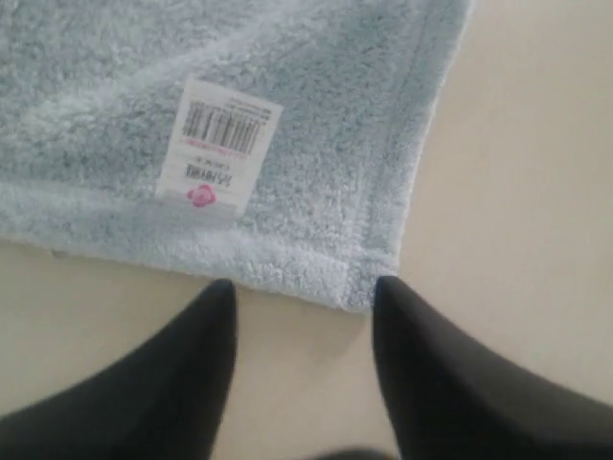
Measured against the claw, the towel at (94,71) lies left.
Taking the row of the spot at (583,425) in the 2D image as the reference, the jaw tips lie above it.
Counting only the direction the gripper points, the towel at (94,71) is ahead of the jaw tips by 6.1 cm.
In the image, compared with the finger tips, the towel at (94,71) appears higher.
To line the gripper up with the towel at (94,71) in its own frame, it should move 7.0 cm to the left and 5.9 cm up.
